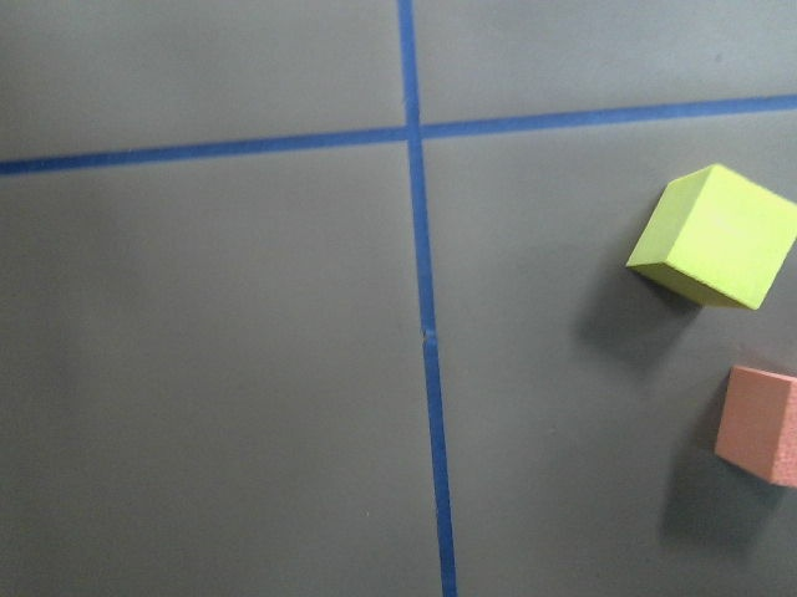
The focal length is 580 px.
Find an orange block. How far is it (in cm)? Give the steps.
Position in the image: (756, 440)
Edge pixels: (754, 473), (774, 373)
Size in the image = sqrt((774 - 754)^2 + (473 - 373)^2) = 102 px
Physical size: about 6.0 cm
Distance = focal length * physical size / size in the image = 580 * 6.0 / 102 = 34.1 cm
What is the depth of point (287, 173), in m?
0.39
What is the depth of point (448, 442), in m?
0.39
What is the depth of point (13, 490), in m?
0.39
